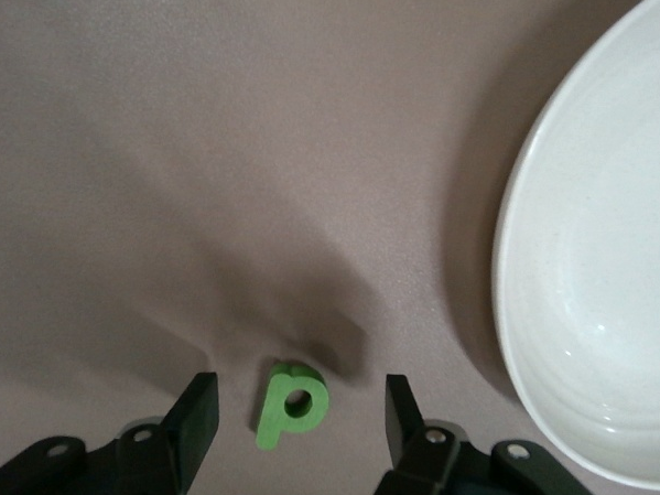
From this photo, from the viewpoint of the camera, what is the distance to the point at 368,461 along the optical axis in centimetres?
17.8

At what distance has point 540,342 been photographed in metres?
0.169

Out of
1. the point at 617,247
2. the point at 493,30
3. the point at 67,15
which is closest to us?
the point at 67,15

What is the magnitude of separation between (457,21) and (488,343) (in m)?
0.122

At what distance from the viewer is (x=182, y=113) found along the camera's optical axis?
0.448ft

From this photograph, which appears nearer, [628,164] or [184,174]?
[184,174]

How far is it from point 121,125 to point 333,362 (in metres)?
0.111

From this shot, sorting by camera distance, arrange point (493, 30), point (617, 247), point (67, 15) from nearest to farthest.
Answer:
point (67, 15) → point (493, 30) → point (617, 247)

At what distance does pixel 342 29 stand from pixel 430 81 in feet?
0.114

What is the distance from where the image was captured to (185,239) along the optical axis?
146mm

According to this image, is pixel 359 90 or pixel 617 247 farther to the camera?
pixel 617 247

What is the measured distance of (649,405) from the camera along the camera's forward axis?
0.188 metres

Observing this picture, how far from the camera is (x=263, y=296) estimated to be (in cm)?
15.5

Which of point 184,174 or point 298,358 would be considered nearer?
point 184,174

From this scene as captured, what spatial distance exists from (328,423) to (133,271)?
0.311ft

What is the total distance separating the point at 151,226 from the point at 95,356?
5.1 centimetres

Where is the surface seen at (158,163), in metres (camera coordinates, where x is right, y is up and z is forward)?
(-0.056, 0.027, 0.139)

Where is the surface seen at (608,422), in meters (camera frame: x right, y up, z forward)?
(0.119, -0.075, 0.182)

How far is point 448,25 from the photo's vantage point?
0.145 m

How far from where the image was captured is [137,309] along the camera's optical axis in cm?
14.8

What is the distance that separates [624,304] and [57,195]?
218mm

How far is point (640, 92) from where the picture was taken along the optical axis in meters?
0.157

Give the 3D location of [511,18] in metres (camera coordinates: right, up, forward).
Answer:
(0.063, 0.080, 0.148)
